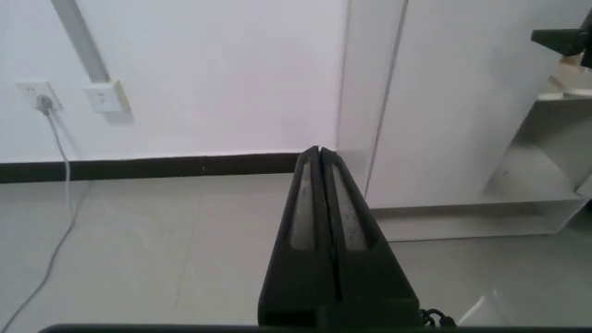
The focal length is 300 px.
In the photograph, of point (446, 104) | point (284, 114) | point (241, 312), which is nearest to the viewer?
point (446, 104)

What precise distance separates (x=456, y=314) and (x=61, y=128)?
899 mm

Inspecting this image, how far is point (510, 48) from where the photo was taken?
37.6 cm

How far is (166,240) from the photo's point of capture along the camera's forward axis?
2.126ft

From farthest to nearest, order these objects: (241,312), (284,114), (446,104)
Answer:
(284,114)
(241,312)
(446,104)

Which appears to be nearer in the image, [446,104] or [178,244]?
[446,104]

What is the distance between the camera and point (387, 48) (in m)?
0.382

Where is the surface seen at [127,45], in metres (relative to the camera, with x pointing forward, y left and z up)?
(0.568, 0.312, 0.235)

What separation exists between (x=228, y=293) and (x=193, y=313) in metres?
0.069

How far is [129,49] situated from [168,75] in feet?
0.266

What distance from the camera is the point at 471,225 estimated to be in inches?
26.78

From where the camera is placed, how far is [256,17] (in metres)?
0.553

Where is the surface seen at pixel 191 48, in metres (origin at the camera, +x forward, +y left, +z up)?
(0.579, 0.195, 0.233)

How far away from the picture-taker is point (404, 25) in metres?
0.345

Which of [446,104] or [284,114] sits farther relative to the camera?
[284,114]

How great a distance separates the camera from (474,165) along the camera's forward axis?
0.508 m

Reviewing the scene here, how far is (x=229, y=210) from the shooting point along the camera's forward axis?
703mm

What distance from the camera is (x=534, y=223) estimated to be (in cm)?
68.4

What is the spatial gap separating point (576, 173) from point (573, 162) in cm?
2.2

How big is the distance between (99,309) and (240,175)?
0.399m

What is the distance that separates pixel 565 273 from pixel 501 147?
14.28 inches

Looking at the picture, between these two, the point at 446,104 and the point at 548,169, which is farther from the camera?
the point at 548,169

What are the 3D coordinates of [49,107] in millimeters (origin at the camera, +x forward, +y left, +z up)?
(628, 508, 130)
